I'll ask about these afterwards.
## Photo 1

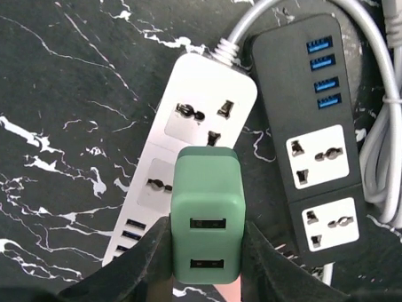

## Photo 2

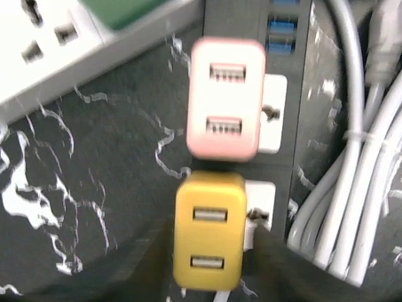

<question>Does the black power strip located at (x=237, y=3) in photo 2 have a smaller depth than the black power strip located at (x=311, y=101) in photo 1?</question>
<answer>Yes</answer>
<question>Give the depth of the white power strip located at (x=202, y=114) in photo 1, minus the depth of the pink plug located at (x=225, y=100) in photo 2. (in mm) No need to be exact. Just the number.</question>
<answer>80</answer>
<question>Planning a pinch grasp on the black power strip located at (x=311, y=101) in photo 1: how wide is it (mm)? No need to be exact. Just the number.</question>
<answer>48</answer>
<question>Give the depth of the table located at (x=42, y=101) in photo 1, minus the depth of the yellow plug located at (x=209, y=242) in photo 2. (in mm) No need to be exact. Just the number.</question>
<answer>97</answer>
